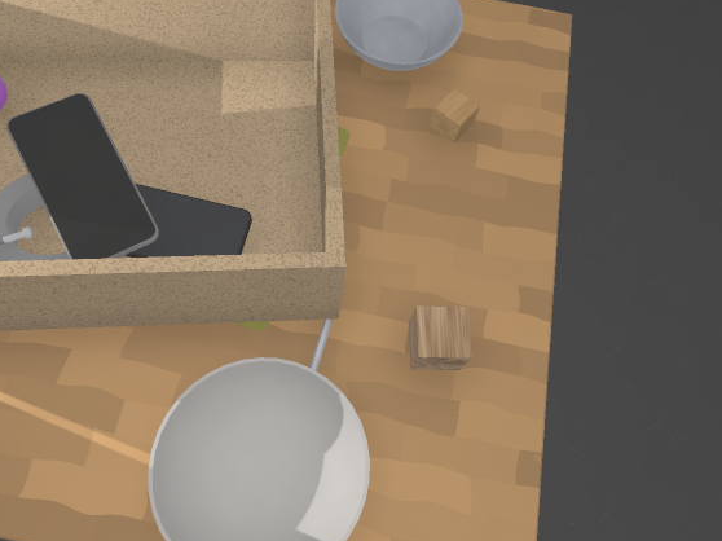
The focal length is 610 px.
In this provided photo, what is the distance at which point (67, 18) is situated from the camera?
0.568 m

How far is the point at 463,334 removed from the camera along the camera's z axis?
19.63 inches

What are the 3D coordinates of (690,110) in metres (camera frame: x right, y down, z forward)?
(0.799, -0.388, 1.486)

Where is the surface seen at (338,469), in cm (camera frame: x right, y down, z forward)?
(-1.8, 15.6, 47.7)

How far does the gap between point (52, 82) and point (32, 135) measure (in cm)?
13.9

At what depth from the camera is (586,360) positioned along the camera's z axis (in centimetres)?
122.2

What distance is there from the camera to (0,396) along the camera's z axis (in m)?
0.492

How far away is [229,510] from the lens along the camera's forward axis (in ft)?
1.541

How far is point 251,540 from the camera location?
45.8 cm

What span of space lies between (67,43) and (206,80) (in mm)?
138

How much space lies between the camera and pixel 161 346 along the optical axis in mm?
519

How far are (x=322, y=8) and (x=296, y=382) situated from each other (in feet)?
1.045

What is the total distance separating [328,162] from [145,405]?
0.822ft

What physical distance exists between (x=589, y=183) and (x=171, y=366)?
1139 mm

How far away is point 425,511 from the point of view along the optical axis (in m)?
0.485

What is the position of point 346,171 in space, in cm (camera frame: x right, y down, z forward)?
(-1.5, -9.8, 60.0)

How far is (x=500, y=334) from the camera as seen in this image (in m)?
0.547
